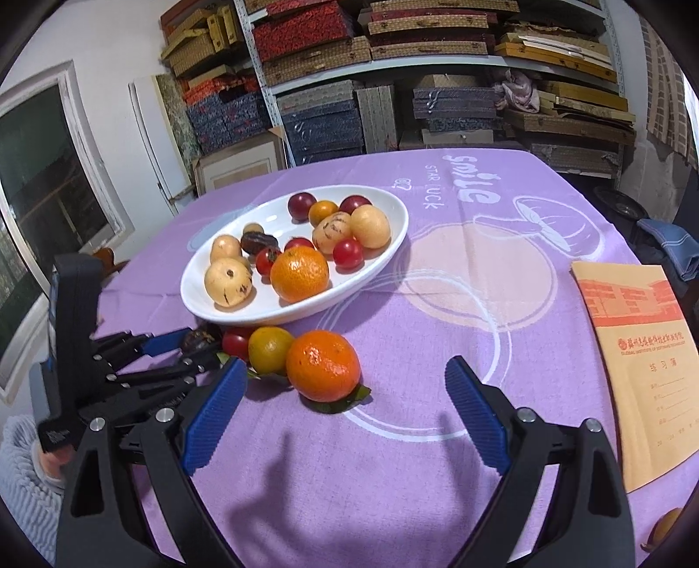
- How far away does pixel column 521, row 246 sit from the point where this was shot?
A. 11.9 cm
B. 24.0 cm
- B.
- Can you estimate how far pixel column 467, row 99 is from pixel column 314, row 351?
A. 61.0 cm
B. 281.3 cm
C. 130.9 cm
- C.
- Pixel column 467, row 99 closer than pixel column 265, row 400?
A. Yes
B. No
- B.
- Please report the distance between the lens and pixel column 375, row 280.
A. 24.9 cm
B. 51.0 cm
- A.
- Which is the closer of the two, pixel column 314, row 351 or pixel column 197, row 195?
A. pixel column 197, row 195
B. pixel column 314, row 351
- B.
- Depth of pixel column 315, row 170 from the viewer?
A. 59.2 cm
B. 40.4 cm
- A.
- Work out how far pixel column 315, row 170 is from pixel column 375, row 280.
A. 44.9 cm
B. 70.8 cm
- A.
